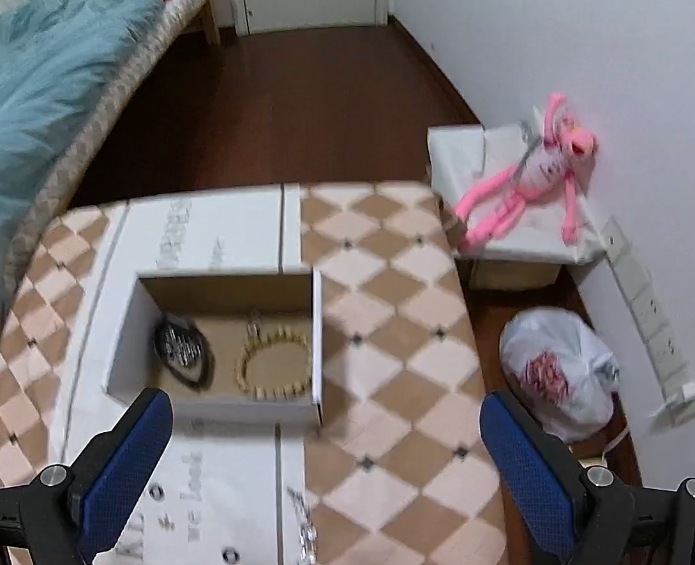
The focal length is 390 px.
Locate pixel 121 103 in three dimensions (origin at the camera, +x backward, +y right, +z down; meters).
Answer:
(-0.790, -0.556, -0.448)

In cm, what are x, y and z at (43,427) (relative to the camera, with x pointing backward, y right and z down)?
(-30.4, -32.0, 15.5)

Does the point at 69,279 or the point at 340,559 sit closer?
the point at 340,559

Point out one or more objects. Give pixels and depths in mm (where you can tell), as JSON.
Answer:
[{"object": "black hair clip", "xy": [182, 350], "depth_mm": 359}, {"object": "white plastic bag", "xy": [558, 372], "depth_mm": 625}, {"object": "wooden bead bracelet", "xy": [274, 366]}, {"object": "silver chain", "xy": [306, 541]}, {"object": "pink plush toy", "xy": [533, 187], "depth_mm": 809}, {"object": "open white cardboard box", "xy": [118, 353], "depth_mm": 295}]

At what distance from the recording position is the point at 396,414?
0.338 meters

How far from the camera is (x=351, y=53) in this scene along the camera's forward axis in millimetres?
1779

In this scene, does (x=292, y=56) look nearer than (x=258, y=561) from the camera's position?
No

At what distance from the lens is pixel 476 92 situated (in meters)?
1.249

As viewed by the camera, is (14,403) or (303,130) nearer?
(14,403)

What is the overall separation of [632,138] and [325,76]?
1384 mm

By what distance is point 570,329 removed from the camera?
718 mm

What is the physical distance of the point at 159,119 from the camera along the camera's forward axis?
1.440 meters

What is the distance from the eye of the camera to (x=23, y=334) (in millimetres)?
366

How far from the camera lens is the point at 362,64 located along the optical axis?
5.590 ft

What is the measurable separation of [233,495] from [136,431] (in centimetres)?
25.7

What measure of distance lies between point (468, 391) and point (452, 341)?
55 millimetres

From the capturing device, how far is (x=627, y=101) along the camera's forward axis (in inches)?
22.28

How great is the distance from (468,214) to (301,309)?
0.559 m
